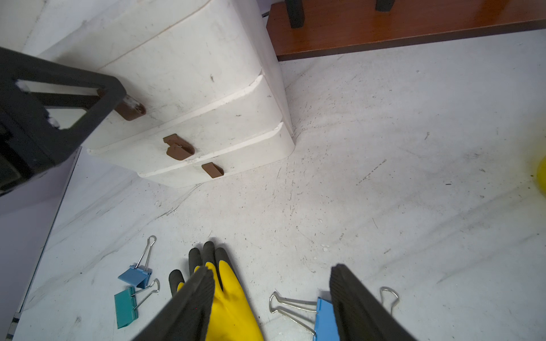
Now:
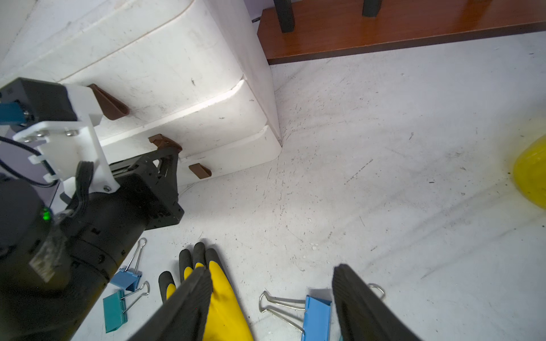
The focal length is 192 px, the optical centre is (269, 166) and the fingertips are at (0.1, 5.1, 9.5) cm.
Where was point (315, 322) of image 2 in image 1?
[326, 324]
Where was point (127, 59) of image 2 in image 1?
[147, 55]
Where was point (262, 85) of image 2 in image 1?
[276, 81]
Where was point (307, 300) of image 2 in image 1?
[318, 302]
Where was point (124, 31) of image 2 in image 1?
[145, 26]
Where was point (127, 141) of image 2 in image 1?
[142, 142]
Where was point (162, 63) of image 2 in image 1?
[182, 60]
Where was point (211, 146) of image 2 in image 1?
[226, 144]
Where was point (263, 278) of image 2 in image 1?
[273, 278]
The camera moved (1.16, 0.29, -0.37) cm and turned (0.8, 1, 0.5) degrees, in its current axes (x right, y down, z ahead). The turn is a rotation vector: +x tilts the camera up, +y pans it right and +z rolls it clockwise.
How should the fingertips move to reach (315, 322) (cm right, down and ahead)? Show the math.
Same point in image 1: (326, 324)
Lens distortion: small
With the camera's turn undone = (326, 324) rotated by (-0.8, -1, -0.5) degrees = (324, 327)
Disparity in x = 324 - 315 = 9 px, too small to triangulate
Estimated depth ≈ 22.8 cm
Right of the camera ≈ 5.6 cm
Down from the camera ≈ 17.4 cm
From the fingertips = (right, down, depth) - fingertips = (5.6, 17.4, 22.8) - (0.1, 5.1, 9.5) = (5.5, 12.3, 13.3) cm
Between the fingers? no
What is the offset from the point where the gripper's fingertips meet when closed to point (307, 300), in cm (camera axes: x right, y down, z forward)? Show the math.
Same point in image 1: (318, 302)
Lens distortion: small
With the camera's turn undone = (318, 302) rotated by (-0.8, -1, -0.5) degrees = (316, 305)
Disparity in x = 316 - 307 = 9 px, too small to triangulate
Estimated depth ≈ 24.3 cm
Right of the camera ≈ 4.9 cm
Down from the camera ≈ 15.9 cm
From the fingertips = (right, down, depth) - fingertips = (4.9, 15.9, 24.3) - (0.1, 5.1, 9.5) = (4.8, 10.8, 14.8) cm
Between the fingers? no
